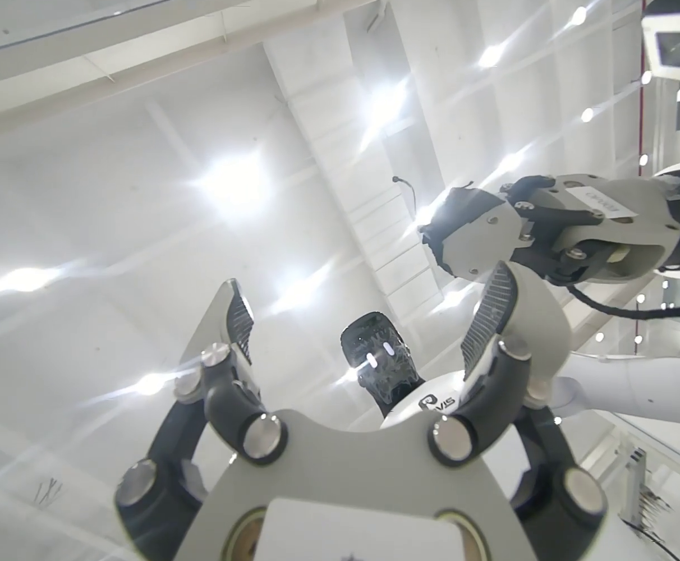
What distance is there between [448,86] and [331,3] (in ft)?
4.755

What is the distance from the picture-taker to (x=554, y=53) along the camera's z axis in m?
2.592

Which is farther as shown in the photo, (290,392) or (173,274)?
(290,392)

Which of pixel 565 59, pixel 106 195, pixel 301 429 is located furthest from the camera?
pixel 565 59

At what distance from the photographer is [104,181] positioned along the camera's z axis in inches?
79.82

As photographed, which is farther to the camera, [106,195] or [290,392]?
[290,392]

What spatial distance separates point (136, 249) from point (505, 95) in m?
4.092

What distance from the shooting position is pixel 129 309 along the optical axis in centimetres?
235.7

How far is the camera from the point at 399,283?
9.613ft

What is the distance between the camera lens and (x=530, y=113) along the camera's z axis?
281.2 centimetres

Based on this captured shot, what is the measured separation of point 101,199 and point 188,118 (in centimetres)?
90.7

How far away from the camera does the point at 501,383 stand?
71 mm

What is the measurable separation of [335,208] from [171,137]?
4.753 feet

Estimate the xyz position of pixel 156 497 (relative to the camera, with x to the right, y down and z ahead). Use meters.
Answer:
(-0.044, 0.052, 0.070)

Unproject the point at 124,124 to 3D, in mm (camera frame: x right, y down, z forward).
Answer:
(-1613, -1193, 1954)

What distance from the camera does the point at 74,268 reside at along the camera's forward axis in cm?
208.9

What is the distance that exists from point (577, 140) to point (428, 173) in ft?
8.410

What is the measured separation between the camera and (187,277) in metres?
2.379

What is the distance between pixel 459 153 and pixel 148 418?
4.281 meters

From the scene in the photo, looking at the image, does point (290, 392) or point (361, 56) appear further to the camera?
point (290, 392)

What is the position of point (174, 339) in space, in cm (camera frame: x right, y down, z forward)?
(-151.5, 53.0, 253.8)

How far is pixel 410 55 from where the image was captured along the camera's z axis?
7.119 ft

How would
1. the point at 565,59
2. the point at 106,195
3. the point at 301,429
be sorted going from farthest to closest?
the point at 565,59 → the point at 106,195 → the point at 301,429
